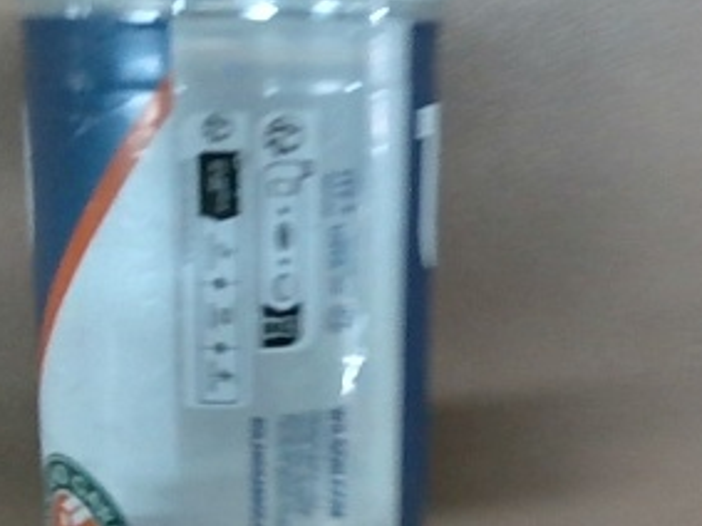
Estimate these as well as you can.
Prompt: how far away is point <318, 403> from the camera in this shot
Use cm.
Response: 14.3

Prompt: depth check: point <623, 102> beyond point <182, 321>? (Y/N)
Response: Y

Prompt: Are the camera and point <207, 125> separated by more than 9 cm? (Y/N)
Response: Y

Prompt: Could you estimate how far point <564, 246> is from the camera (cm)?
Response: 21.5

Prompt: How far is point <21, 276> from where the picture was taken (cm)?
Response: 21.8

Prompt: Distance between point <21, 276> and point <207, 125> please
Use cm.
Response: 10.5

